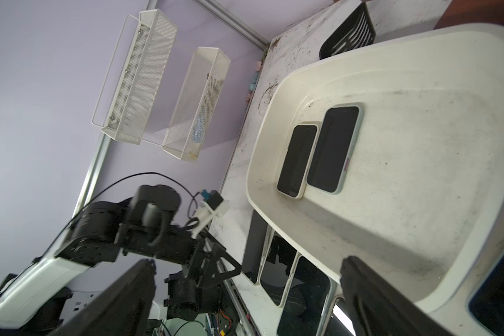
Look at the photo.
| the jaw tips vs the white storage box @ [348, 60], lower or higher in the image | lower |
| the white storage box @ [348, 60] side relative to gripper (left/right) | right |
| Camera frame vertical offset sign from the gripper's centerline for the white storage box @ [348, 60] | up |
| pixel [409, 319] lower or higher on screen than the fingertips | lower |
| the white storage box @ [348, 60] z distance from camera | 31 centimetres |
